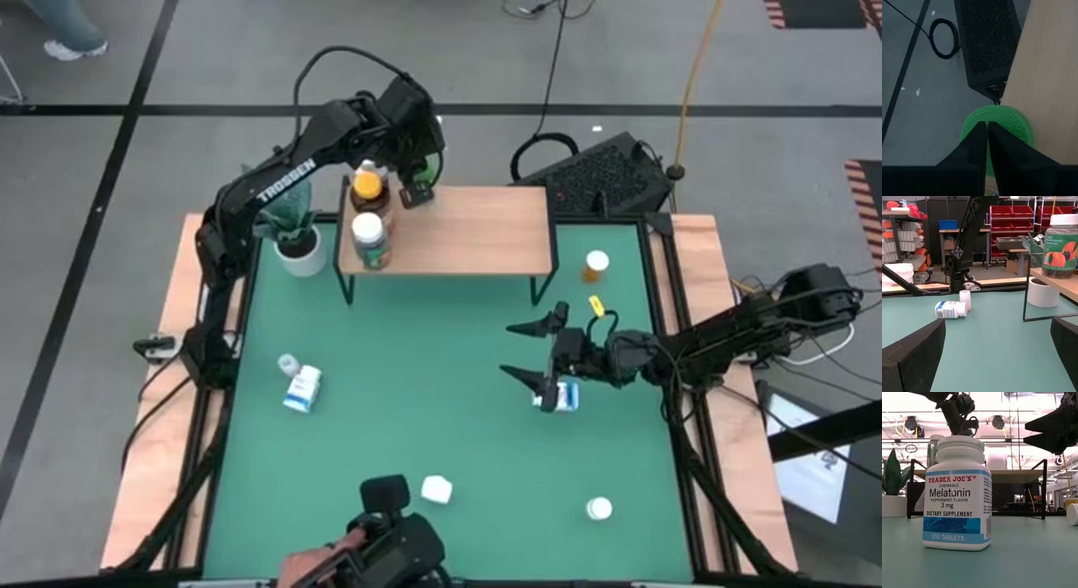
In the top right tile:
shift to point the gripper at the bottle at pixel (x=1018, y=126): Right: 1.7 cm, up: 0.5 cm
